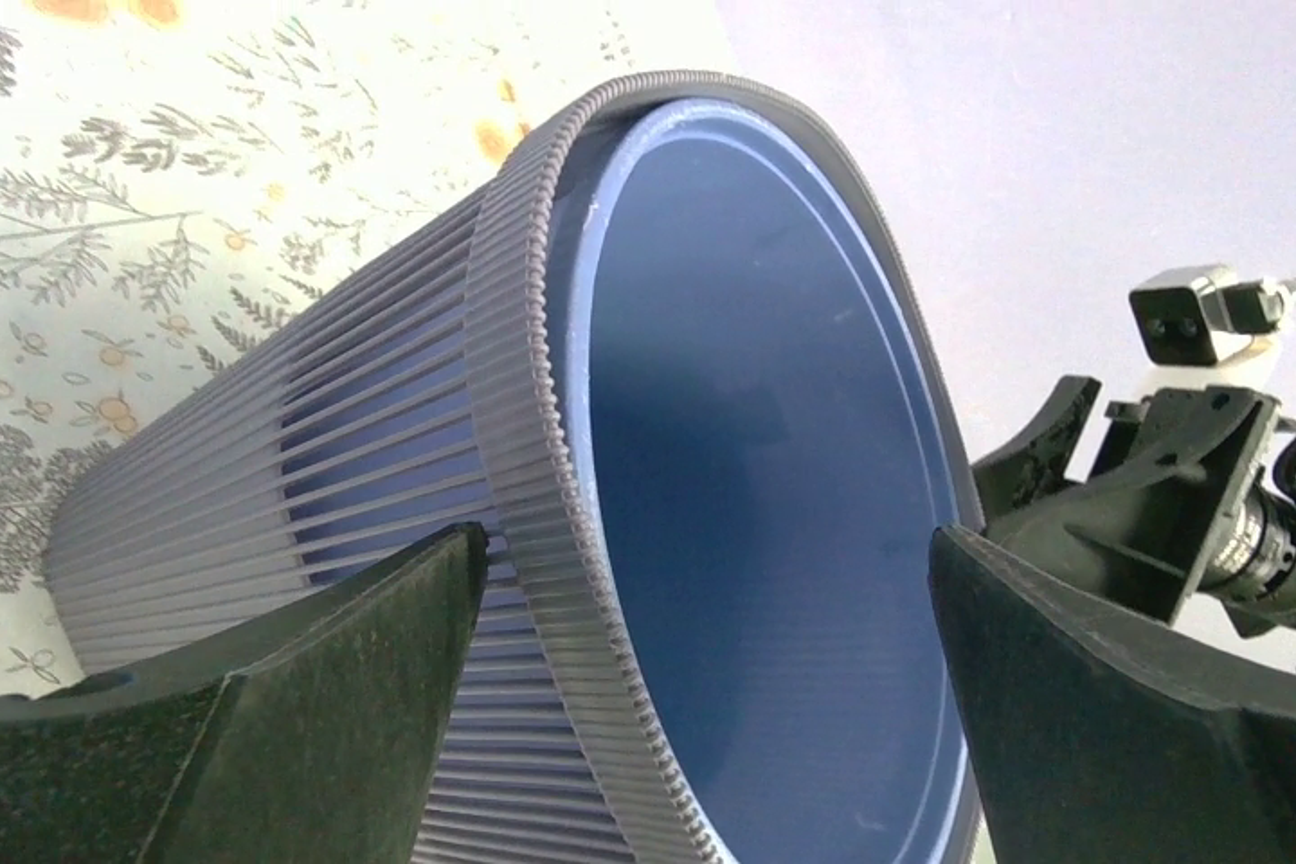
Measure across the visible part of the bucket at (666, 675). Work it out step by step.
True size ≈ 34.4 cm
Opposite edges: (98, 467), (965, 467)
Apparent size = 965 − 98 = 867 px
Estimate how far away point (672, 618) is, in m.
0.374
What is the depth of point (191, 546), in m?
0.219
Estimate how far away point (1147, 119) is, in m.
0.649
